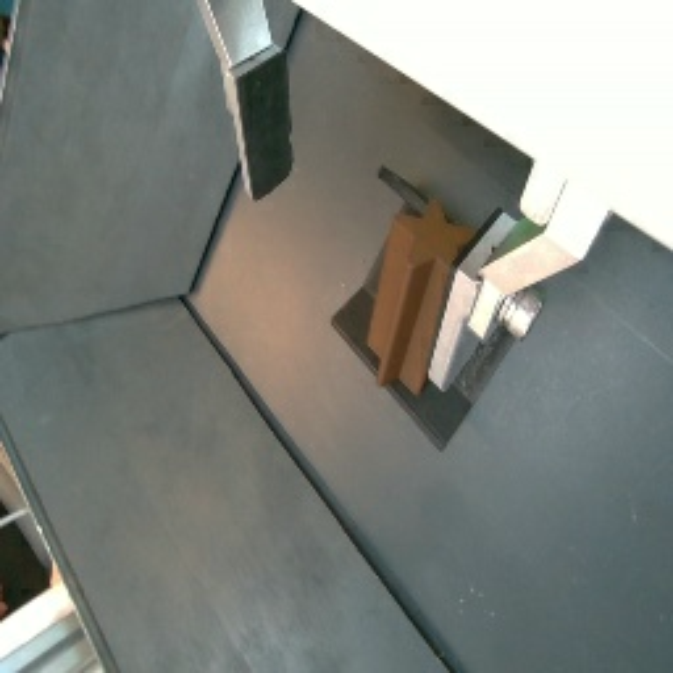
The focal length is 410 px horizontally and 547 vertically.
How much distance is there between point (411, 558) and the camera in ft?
1.195

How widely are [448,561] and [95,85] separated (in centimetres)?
45.4

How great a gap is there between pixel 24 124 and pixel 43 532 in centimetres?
29.1

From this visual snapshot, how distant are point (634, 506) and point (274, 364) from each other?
311 mm

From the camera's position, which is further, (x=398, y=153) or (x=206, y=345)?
(x=206, y=345)

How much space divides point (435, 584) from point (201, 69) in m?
0.412

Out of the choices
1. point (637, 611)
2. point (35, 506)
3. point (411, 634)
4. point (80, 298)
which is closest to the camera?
point (637, 611)

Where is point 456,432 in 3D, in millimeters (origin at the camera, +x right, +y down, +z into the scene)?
(105, 60, 338)

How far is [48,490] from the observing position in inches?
15.44

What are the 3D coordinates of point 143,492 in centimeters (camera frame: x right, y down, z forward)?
(-17.9, 11.4, 39.4)

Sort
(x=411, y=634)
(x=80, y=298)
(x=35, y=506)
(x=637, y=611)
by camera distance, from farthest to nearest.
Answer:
(x=80, y=298), (x=35, y=506), (x=411, y=634), (x=637, y=611)

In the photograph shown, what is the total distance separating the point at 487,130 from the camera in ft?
1.023

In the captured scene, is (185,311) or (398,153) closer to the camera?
(398,153)

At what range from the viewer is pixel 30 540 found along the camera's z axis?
1.126m

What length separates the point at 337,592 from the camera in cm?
36.4

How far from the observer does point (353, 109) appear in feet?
1.193

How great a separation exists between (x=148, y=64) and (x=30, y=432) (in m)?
0.299

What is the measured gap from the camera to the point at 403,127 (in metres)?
0.343

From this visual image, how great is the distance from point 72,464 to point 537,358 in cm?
43.0

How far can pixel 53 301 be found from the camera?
456 millimetres

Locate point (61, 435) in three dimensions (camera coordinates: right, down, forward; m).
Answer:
(-0.272, 0.076, 0.414)

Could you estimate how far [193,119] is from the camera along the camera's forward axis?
1.311 feet

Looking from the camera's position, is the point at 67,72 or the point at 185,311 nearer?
the point at 67,72
